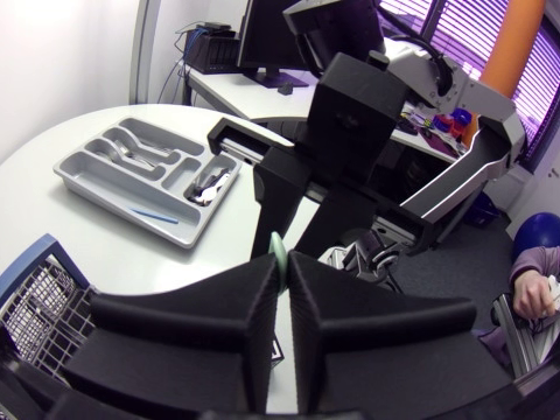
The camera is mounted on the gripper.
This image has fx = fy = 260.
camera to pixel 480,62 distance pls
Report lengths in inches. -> 70.9 inches
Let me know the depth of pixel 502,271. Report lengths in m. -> 1.838 metres
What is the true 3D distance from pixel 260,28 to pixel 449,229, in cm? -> 182.7 centimetres
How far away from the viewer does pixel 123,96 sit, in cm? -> 100.3 centimetres
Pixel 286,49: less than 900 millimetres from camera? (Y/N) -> N
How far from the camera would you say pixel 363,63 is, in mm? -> 111 millimetres
